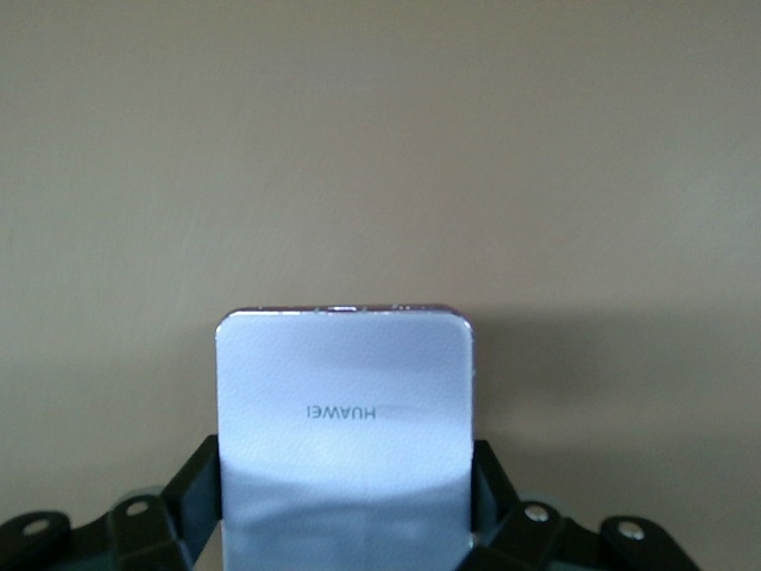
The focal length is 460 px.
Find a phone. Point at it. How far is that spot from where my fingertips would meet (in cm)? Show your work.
Where the fingertips would meet: at (353, 455), depth ≈ 16.4 cm
Phone: at (345, 403), depth ≈ 12.8 cm
Ahead = object depth - fingertip depth = 12.8 - 16.4 = -3.6 cm
Right of the fingertips ≈ 0.0 cm
Down from the fingertips ≈ -2.7 cm
Total distance = √(ahead² + right² + down²) = √((-3.6)² + 0.0² + (-2.7)²) = 4.5 cm
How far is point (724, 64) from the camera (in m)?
0.169
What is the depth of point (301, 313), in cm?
12.8
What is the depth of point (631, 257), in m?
0.167
